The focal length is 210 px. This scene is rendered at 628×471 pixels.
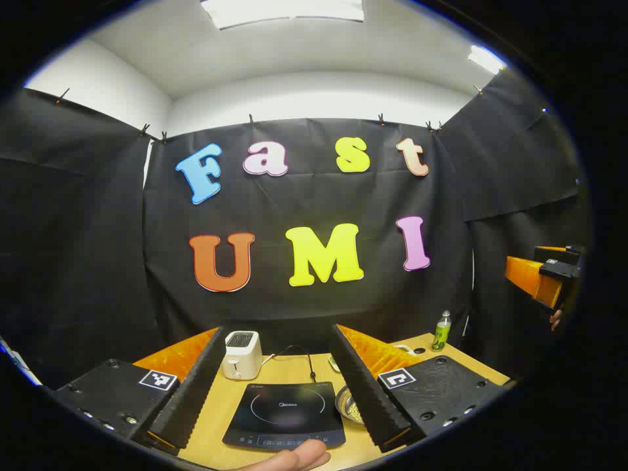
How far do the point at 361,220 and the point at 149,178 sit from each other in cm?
114.7

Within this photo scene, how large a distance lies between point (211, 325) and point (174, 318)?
0.19 metres

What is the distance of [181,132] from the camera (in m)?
0.95

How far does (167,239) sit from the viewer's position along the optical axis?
0.81 meters

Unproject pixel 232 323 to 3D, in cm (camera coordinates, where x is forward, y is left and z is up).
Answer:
(77.8, 33.8, -43.5)

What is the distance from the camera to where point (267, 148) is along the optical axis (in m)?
0.99

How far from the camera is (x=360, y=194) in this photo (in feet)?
3.29

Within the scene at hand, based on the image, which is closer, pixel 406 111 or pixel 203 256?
pixel 203 256

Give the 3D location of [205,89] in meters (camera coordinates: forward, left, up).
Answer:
(1.572, 1.136, 1.931)

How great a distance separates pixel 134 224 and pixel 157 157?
0.49 metres

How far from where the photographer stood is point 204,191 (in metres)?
0.90

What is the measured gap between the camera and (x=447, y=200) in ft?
3.29

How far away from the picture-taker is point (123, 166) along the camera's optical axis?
65.9 cm

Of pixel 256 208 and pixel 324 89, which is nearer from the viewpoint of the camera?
pixel 256 208

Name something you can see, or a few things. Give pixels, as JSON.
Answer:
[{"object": "induction cooktop", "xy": [284, 415]}, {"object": "wooden table", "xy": [214, 425]}]

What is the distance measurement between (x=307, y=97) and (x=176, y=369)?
2.07 meters

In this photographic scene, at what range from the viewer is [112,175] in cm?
59.2

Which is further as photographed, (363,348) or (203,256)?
(203,256)
